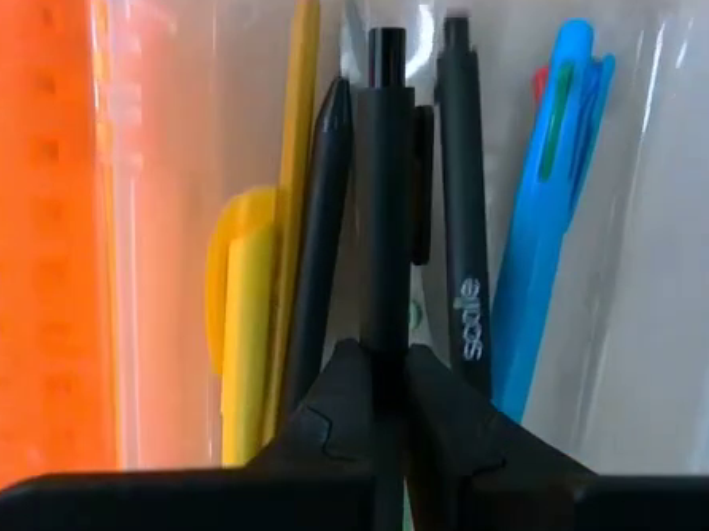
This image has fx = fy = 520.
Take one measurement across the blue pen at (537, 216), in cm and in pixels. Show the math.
Physical size: about 1.5 cm
Endpoints: (514, 211), (569, 225)
Apparent size = sqrt((569 - 514)^2 + (225 - 211)^2) = 57 px
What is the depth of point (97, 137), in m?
0.13
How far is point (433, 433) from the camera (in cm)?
7.3
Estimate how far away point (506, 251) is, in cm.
12.8
